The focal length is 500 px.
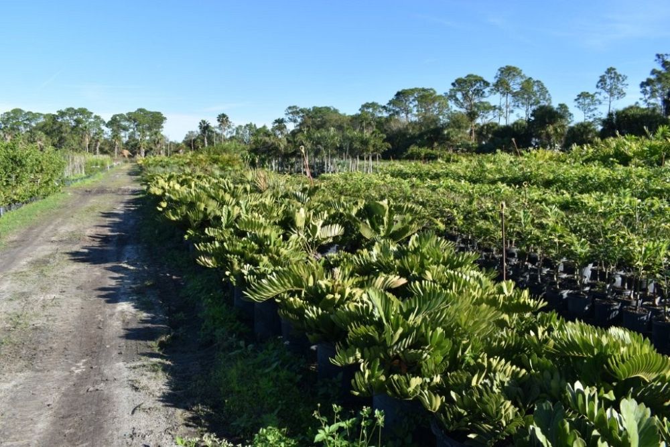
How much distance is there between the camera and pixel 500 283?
4.07 metres

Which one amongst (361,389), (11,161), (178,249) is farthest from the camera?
(11,161)

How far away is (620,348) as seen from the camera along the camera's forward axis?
2.49m

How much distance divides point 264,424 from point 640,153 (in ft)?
54.1

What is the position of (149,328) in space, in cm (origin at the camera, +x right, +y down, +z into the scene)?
(-218, 123, 592)

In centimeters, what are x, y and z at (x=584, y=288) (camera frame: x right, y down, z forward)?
(315, 82, 636)

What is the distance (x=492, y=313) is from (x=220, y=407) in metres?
2.25

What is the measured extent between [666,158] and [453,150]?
2902cm

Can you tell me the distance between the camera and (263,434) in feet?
10.2

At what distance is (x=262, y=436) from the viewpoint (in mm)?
3102

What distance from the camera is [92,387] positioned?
4.39 m

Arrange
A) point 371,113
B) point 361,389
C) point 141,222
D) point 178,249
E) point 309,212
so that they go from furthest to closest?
point 371,113 → point 141,222 → point 178,249 → point 309,212 → point 361,389

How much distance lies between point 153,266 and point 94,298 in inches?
75.9

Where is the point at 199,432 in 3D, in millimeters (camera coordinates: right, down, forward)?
(-975, 1510, 3635)

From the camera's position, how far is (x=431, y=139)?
152 feet

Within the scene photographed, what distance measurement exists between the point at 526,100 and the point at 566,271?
66200 mm

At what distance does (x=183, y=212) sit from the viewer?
8.71 m

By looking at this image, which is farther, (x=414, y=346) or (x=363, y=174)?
(x=363, y=174)

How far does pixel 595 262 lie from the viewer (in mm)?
7344

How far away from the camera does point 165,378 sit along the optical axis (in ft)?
15.0

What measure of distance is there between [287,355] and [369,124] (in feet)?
205

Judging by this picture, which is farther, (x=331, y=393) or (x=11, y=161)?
(x=11, y=161)

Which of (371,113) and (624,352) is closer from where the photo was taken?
(624,352)
